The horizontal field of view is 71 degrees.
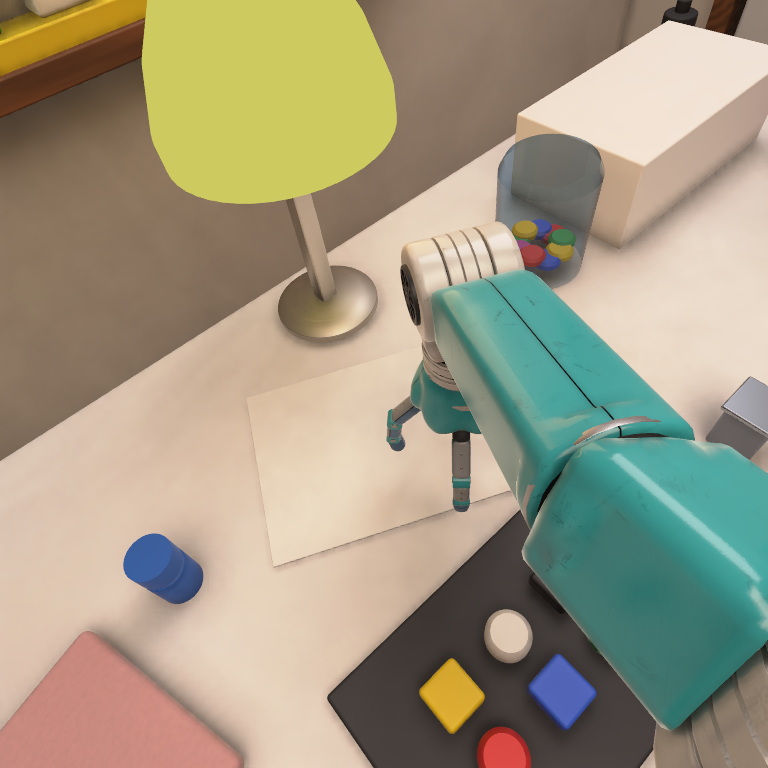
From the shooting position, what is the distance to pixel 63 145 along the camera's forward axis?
1101 millimetres

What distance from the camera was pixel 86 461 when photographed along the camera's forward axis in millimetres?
642

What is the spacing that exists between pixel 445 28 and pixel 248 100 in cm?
142.5

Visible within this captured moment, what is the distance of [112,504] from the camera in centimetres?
60.4

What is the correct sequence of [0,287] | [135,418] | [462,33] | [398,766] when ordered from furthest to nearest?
[462,33] → [0,287] → [135,418] → [398,766]

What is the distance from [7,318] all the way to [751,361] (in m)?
1.427

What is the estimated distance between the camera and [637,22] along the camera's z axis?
2067 mm

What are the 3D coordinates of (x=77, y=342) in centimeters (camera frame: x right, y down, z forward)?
(-78.5, -10.6, 137.2)

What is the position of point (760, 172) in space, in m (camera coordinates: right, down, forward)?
(0.571, -0.321, 0.813)

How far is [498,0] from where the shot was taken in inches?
64.06

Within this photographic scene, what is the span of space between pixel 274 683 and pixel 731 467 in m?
0.441

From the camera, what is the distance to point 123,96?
3.678ft

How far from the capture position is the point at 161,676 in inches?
19.39

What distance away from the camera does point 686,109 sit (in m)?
0.704

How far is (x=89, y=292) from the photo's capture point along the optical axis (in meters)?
1.316

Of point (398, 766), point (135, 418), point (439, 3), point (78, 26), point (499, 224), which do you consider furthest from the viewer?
point (439, 3)

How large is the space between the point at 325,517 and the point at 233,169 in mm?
346

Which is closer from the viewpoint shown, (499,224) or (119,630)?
(499,224)

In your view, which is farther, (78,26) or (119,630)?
(78,26)

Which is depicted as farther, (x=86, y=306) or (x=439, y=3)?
(x=439, y=3)

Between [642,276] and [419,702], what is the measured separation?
0.582m

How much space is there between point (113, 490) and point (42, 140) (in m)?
0.849

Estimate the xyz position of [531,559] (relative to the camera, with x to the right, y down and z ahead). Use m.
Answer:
(0.054, 0.065, 0.197)
